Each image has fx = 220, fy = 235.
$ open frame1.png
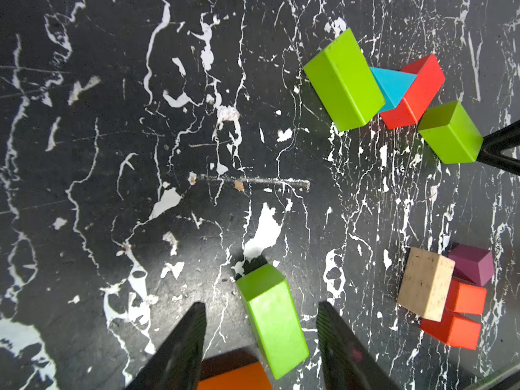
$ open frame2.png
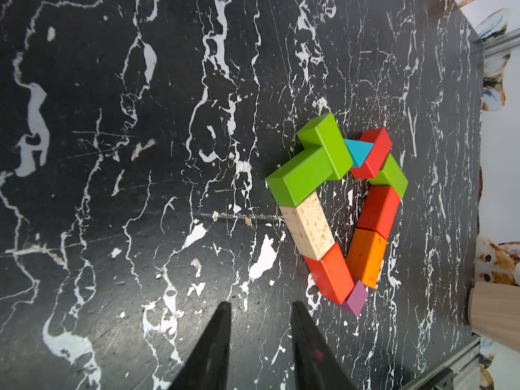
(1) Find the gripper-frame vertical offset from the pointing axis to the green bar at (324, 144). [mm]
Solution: up: 29 mm
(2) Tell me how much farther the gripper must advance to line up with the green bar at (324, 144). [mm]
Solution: approx. 150 mm
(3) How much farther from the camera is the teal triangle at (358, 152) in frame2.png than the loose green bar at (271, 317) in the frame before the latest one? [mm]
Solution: 102 mm
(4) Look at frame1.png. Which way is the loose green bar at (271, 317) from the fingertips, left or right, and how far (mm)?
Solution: right: 6 mm
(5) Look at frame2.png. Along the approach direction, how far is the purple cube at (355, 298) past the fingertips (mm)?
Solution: approx. 105 mm
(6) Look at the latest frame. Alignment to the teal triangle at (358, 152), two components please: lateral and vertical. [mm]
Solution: right: 107 mm, then up: 15 mm
